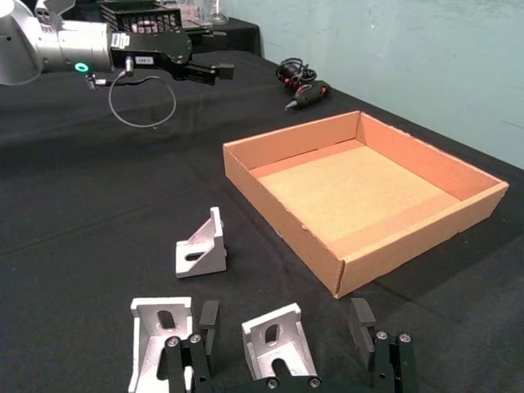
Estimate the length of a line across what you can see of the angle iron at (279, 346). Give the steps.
Physical span: about 3.7 cm
Edges: (245, 355), (306, 339)
Span in pixels = sqrt((306 - 245)^2 + (355 - 339)^2) = 63 px
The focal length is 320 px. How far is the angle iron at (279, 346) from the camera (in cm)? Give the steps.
Depth = focal length * physical span / span in pixels = 320 * 3.7 / 63 = 18.8 cm
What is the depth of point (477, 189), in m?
0.324
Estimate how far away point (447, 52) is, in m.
0.696
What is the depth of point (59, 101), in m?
0.565
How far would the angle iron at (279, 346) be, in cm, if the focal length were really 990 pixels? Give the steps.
Depth = focal length * physical span / span in pixels = 990 * 3.7 / 63 = 58.1 cm
